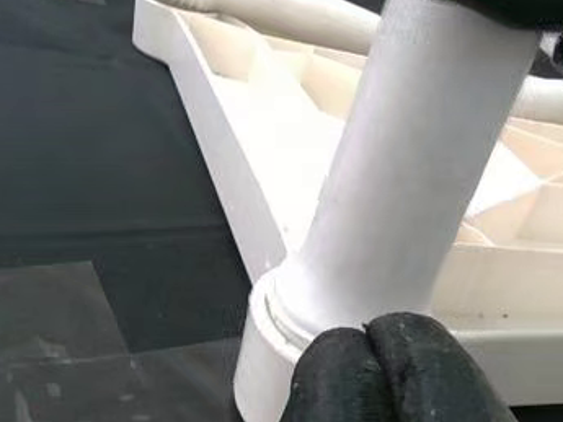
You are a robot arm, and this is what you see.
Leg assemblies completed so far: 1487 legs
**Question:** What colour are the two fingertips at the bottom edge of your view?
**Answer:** The two fingertips are black.

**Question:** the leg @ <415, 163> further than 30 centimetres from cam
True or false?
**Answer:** false

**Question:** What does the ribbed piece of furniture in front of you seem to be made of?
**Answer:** It seems to be made of moulded plastic.

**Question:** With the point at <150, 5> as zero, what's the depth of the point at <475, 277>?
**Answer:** -20.7 centimetres, approximately.

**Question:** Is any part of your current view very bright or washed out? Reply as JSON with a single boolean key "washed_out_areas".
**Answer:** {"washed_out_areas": true}

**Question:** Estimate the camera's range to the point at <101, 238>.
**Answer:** Depth: 23.0 centimetres.

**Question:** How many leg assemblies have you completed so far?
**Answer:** 1487 legs

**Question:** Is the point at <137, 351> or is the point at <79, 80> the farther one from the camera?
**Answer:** The point at <79, 80> is further.

